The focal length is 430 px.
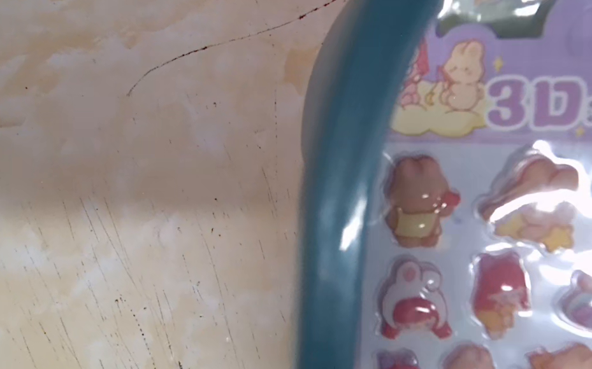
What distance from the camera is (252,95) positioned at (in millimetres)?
195

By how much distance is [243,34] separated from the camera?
19.6 cm

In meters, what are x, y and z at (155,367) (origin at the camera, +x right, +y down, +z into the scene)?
(-0.060, 0.073, 0.183)

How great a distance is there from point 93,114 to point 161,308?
84 mm

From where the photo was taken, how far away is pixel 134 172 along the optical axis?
18.6cm

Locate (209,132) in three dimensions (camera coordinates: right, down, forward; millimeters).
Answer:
(-39, -22, 191)

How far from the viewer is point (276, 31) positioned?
198 millimetres

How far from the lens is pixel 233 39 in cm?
19.5

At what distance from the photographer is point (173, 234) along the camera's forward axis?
187 millimetres

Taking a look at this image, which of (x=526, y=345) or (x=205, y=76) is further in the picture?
(x=205, y=76)

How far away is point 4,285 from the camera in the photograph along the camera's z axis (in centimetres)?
17.6

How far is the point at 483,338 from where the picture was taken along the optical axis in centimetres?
10.0

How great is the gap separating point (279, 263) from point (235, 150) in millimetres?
52

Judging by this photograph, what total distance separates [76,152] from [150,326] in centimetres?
7.6

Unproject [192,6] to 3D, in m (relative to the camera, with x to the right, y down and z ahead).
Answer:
(-0.047, -0.075, 0.193)

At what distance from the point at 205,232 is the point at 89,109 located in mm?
70

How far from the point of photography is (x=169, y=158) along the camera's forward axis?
0.188 m

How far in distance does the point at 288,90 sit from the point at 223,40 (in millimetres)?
36

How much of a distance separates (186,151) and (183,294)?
5.8cm

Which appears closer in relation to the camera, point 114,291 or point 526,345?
point 526,345
